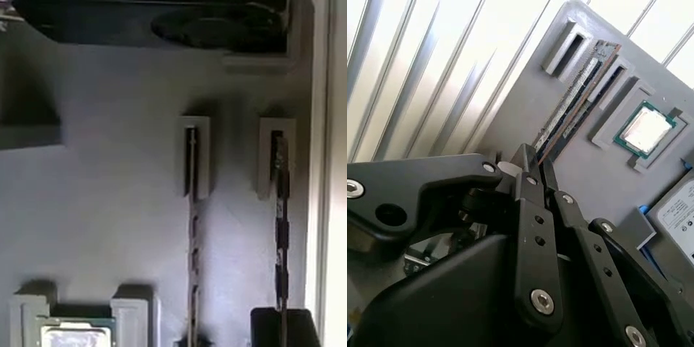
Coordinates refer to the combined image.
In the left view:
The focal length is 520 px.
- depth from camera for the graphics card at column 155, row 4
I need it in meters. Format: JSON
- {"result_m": 0.165}
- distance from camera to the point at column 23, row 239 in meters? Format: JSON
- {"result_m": 0.257}
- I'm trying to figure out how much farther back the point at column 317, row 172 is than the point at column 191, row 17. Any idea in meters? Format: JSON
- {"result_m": 0.061}
